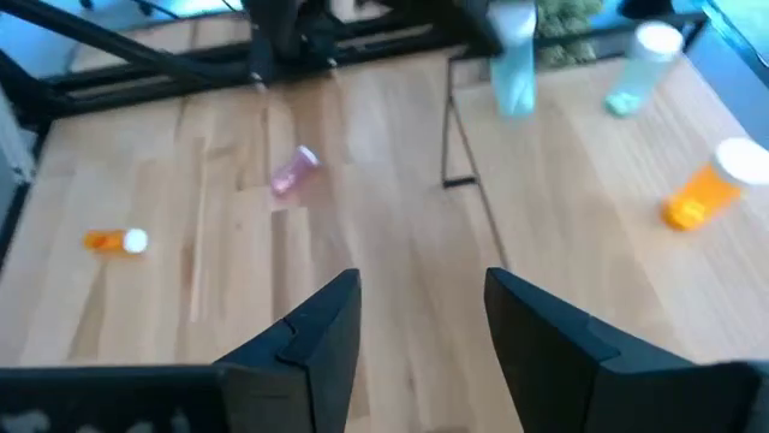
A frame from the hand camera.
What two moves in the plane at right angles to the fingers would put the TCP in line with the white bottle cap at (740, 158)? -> The alignment correction needed for the white bottle cap at (740, 158) in the tool frame is 17.0 centimeters to the right and 1.4 centimeters up.
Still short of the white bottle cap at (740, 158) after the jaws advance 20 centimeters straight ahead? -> no
